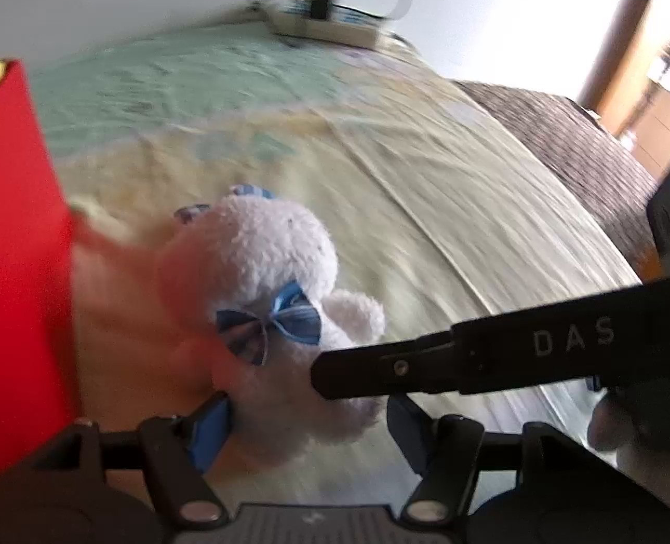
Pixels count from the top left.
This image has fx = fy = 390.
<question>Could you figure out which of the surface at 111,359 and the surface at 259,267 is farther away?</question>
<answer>I think the surface at 111,359.</answer>
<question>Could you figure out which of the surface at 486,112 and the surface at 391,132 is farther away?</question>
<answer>I think the surface at 486,112.</answer>
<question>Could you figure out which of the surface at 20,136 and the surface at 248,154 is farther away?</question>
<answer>I think the surface at 248,154.</answer>
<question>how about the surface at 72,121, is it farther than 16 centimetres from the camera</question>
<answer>yes</answer>
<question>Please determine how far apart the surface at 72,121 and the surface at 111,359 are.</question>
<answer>approx 28.4 centimetres</answer>
